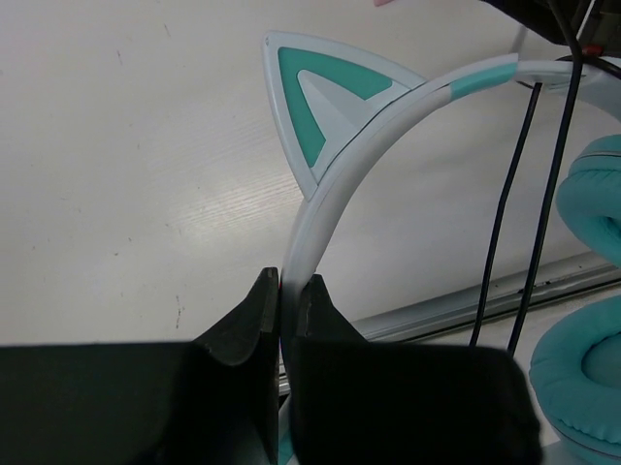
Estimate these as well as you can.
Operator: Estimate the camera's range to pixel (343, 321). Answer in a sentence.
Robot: The distance between the camera and pixel (343, 321) comes out to 9.4 cm.
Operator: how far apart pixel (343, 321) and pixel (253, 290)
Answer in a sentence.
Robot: The direct distance between pixel (343, 321) and pixel (253, 290) works out to 3.5 cm.
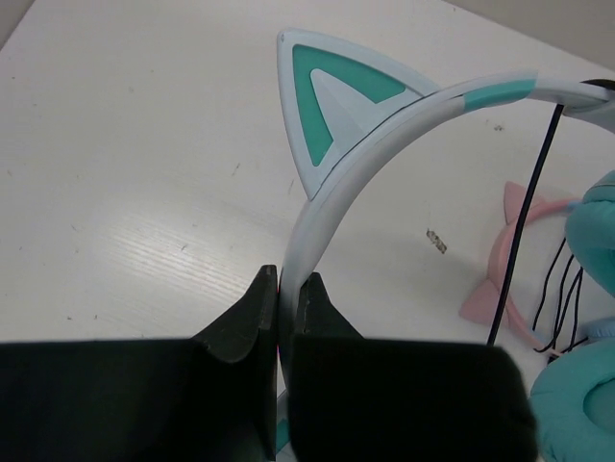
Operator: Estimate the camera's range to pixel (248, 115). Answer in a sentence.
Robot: The distance between the camera and pixel (248, 115) comes out to 43.5 cm.
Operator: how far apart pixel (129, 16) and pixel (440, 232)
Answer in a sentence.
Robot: The direct distance between pixel (129, 16) and pixel (440, 232) works out to 44.8 cm.
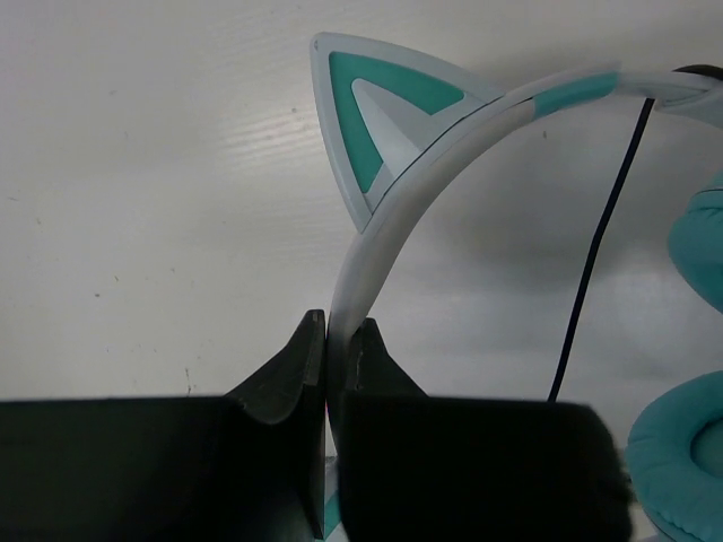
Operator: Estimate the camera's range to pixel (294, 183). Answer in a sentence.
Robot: The distance between the camera and pixel (294, 183) comes out to 28.5 cm.
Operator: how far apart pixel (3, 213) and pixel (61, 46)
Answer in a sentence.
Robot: The direct distance between pixel (3, 213) and pixel (61, 46) works out to 14.0 cm.
